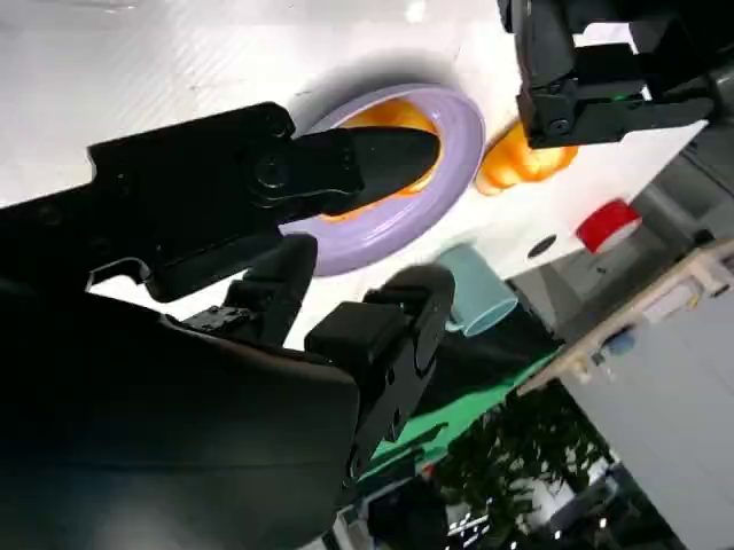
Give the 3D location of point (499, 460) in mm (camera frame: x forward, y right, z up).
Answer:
(3264, 965, -1323)

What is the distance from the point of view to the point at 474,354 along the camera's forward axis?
1.009m

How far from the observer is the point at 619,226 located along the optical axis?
27.33 inches

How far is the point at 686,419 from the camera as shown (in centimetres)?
174.7

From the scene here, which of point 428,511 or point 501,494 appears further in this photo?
point 501,494

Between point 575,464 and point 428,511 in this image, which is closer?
point 428,511

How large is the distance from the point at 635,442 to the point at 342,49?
220.3cm

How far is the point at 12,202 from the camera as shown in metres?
0.238

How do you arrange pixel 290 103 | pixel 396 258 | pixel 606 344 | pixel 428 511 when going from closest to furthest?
pixel 290 103, pixel 396 258, pixel 606 344, pixel 428 511

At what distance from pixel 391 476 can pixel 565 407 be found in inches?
89.86

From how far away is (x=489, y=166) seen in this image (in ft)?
1.345

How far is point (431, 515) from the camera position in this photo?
2.637m

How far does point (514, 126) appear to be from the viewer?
0.406 meters

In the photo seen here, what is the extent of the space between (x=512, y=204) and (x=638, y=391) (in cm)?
174.2

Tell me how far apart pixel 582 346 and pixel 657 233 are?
50.7 cm

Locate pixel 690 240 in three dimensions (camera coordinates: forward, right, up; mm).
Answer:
(1529, 1113, 135)

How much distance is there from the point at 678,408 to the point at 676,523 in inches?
20.06

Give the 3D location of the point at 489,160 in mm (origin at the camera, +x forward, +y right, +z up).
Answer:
(409, 111, 108)

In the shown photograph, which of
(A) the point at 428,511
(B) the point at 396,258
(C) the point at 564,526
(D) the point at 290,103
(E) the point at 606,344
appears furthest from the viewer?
(C) the point at 564,526

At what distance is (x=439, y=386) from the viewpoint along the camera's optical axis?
3.118ft

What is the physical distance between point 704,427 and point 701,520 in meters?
0.397

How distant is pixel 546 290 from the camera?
2050 millimetres

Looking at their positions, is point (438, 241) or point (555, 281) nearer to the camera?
point (438, 241)
